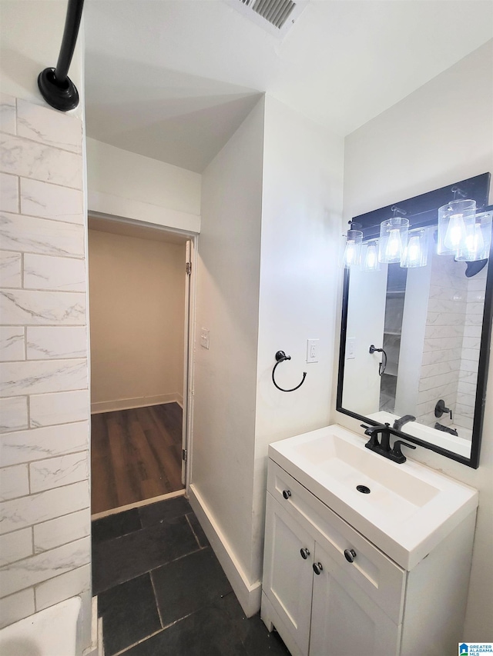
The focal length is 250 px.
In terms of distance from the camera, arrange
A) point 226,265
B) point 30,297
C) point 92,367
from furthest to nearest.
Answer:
point 92,367 → point 226,265 → point 30,297

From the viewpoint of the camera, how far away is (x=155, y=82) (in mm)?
1132

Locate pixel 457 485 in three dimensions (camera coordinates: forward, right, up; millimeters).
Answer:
(959, 804, -600)

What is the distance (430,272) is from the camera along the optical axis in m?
1.11

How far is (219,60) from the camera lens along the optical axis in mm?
1017

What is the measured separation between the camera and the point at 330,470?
48.0 inches

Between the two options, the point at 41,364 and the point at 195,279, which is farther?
the point at 195,279

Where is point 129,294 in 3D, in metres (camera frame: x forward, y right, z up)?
(3.57, -1.65, 0.47)

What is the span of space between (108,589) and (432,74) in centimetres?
290

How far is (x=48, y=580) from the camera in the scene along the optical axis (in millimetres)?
881

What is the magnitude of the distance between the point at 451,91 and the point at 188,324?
1.88m

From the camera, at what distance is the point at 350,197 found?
1.42 metres

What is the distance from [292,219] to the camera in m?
1.26

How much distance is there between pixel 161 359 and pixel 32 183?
331cm

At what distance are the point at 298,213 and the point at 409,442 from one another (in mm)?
1204

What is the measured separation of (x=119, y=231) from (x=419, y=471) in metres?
3.65

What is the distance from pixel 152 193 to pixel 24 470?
164 centimetres

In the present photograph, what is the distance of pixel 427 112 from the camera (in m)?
1.10

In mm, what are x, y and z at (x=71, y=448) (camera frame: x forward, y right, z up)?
(885, -615, -424)

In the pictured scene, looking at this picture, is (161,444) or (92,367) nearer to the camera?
(161,444)

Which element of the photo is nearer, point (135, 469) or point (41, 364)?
point (41, 364)

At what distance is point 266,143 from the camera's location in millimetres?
1172

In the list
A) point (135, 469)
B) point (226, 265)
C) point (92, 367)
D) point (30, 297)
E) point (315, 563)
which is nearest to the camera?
point (30, 297)
